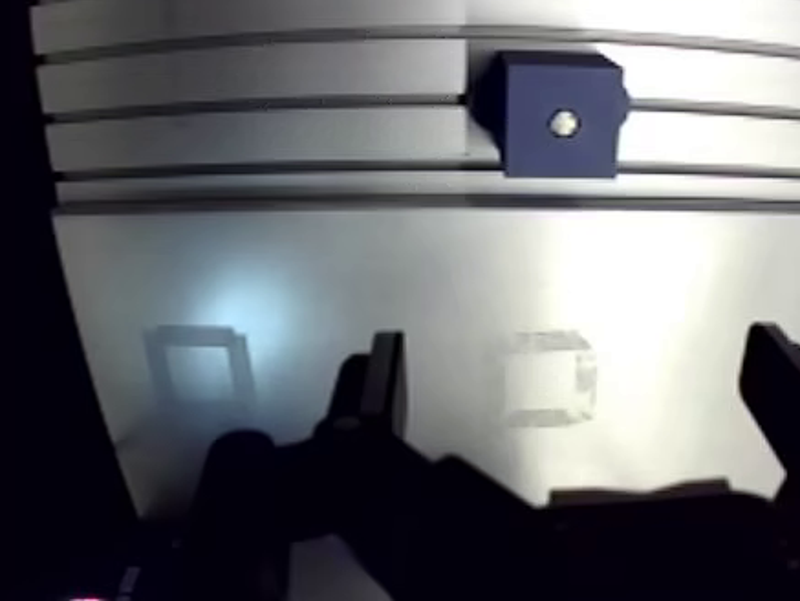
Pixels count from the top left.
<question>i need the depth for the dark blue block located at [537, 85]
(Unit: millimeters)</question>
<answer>~429mm.</answer>
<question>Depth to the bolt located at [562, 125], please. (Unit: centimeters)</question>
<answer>~44.1cm.</answer>
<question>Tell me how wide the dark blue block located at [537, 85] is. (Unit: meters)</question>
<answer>~0.080m.</answer>
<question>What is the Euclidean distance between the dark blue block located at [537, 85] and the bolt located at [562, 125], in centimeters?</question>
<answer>~3.2cm.</answer>
